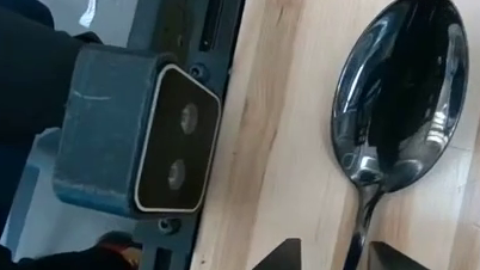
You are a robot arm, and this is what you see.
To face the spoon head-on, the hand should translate 2.1 centimeters right and 4.4 centimeters up.
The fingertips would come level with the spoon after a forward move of 2.9 centimeters.
